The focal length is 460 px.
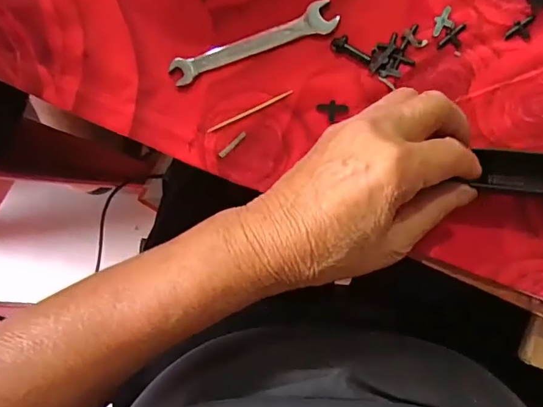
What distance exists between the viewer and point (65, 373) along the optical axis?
219mm

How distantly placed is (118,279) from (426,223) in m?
0.17

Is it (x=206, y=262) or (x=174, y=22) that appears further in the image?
(x=174, y=22)

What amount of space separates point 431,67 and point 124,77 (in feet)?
0.68

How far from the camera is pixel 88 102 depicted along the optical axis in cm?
33.2

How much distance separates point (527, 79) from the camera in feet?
0.94

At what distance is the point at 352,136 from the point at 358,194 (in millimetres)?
32

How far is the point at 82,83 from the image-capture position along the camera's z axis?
0.33m

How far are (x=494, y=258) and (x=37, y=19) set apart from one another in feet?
1.13

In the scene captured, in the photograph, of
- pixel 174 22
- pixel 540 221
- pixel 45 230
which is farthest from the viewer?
pixel 45 230

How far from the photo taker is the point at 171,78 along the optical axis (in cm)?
32.5

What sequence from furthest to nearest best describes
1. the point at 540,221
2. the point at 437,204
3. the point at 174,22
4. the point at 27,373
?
the point at 174,22, the point at 540,221, the point at 437,204, the point at 27,373

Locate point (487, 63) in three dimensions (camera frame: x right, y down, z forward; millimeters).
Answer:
(138, -89, 290)

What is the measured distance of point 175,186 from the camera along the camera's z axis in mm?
457

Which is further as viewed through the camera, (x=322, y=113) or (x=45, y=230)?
(x=45, y=230)

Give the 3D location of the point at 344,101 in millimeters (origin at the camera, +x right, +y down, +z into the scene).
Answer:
(48, -67, 303)

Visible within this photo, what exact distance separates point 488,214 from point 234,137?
0.17 meters

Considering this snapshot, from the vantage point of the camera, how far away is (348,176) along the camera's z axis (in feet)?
0.74

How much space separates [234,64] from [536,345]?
0.905ft

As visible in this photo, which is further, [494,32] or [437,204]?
[494,32]

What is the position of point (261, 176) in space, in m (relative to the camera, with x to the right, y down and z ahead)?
(-0.006, -0.018, 0.310)

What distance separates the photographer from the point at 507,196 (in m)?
0.28

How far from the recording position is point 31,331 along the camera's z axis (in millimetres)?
225
